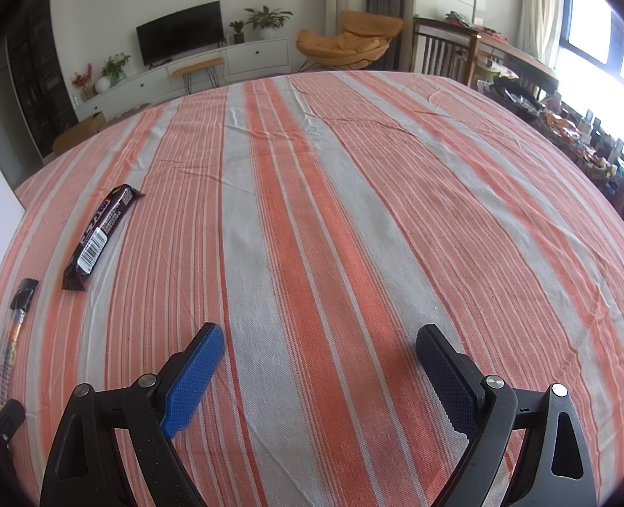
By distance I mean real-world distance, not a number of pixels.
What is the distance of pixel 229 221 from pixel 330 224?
2.62 inches

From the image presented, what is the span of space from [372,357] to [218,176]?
7.00 inches

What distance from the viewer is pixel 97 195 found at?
205mm

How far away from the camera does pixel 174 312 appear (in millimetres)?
126

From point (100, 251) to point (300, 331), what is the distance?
166mm

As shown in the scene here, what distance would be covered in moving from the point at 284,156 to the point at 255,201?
60mm

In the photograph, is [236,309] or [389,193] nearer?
[236,309]

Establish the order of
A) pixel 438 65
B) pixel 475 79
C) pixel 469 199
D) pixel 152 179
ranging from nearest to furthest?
pixel 469 199 < pixel 152 179 < pixel 475 79 < pixel 438 65

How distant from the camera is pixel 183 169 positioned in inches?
8.35

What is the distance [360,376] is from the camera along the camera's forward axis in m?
0.105

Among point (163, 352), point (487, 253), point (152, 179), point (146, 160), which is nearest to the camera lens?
point (163, 352)

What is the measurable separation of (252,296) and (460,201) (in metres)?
0.162

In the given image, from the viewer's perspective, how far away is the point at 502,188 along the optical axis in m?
0.187

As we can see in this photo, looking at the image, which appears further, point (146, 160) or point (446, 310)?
point (146, 160)

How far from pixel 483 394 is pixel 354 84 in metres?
0.437

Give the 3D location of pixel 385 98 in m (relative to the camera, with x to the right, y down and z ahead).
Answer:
(0.103, -0.220, 0.312)

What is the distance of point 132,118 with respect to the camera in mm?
347

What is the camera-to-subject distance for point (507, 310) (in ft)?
0.387

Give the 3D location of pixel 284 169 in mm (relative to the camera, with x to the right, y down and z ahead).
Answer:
(-22, -67, 200)

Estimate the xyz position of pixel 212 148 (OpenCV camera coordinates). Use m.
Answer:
(-0.100, -0.105, 0.232)

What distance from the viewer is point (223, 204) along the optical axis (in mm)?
178

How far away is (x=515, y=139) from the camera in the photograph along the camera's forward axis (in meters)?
0.261

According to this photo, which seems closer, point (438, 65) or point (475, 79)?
point (475, 79)
